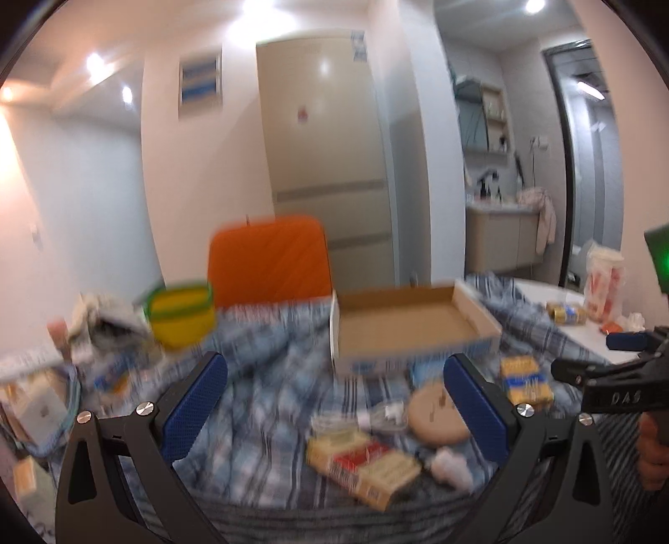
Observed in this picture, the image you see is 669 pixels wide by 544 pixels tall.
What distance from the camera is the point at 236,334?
1.290ft

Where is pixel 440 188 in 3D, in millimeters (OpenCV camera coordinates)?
(559, -472, 1206)

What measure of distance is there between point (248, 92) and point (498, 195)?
1.97m

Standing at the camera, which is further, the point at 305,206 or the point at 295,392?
the point at 305,206

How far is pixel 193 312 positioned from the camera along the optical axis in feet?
1.27

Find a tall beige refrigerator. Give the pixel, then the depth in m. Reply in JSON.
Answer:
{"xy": [326, 159], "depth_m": 1.016}

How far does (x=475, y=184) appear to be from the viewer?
164.9 cm

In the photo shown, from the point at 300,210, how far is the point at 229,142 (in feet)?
2.61

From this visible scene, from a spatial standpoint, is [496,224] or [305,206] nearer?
[305,206]

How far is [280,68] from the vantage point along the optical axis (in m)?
0.84

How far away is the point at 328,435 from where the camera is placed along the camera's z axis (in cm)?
21.8

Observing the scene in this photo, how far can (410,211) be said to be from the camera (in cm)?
147.1

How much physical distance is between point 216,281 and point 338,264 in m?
0.62

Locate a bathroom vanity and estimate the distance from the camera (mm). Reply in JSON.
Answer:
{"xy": [501, 238], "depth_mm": 1350}

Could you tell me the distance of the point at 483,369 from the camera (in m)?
0.29

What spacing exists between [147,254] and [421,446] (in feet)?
12.05

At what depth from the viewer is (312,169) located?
1021mm

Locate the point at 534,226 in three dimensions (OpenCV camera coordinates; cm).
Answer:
(140.5, -37.0, 136.0)

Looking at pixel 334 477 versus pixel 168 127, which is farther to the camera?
pixel 168 127
